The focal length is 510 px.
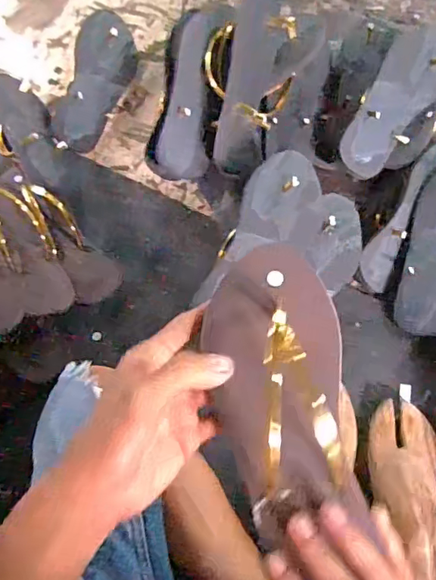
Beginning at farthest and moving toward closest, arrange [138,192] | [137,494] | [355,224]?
[138,192] > [355,224] > [137,494]

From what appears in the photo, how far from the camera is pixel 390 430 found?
0.56 metres

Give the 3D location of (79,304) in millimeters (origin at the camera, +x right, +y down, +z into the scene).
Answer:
(-200, 24, 770)

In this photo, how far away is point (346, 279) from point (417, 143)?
240 millimetres

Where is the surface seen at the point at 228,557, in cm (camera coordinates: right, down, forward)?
(1.0, 25.7, 46.7)

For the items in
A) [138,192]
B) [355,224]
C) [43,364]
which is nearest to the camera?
[355,224]

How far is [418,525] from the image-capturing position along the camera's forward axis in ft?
1.53

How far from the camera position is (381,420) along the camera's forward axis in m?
0.57

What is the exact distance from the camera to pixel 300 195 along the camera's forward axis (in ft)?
2.12

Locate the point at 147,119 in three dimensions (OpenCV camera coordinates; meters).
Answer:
(-0.114, -0.284, 0.893)

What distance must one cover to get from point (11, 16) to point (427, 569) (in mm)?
1109

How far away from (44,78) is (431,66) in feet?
2.11

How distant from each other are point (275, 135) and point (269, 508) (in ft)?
1.95

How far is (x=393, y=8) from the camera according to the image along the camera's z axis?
94.5 cm

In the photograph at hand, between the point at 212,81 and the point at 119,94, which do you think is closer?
the point at 212,81

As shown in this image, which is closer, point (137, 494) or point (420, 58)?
point (137, 494)

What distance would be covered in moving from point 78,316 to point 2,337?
0.342ft

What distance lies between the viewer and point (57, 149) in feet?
2.72

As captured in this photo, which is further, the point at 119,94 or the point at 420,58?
the point at 119,94

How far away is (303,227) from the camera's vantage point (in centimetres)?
63.9

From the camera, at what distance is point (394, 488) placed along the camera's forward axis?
51.1cm

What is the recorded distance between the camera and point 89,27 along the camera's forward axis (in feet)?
2.87

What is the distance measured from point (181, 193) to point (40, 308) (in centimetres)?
27.4
